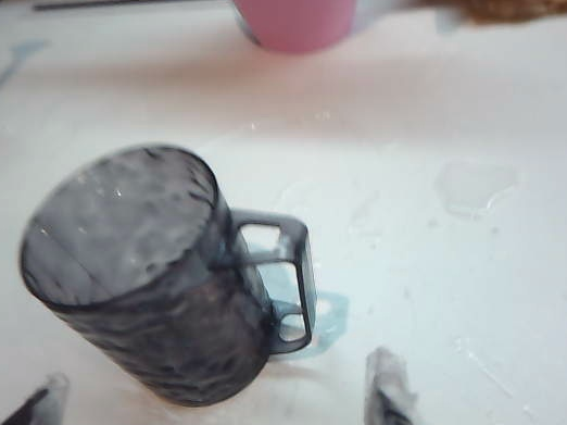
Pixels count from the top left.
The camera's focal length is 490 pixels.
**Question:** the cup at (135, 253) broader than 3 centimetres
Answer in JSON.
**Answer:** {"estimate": true}

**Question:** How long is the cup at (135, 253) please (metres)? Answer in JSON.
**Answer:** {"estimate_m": 0.124}

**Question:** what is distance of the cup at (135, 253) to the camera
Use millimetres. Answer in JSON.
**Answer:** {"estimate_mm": 223}

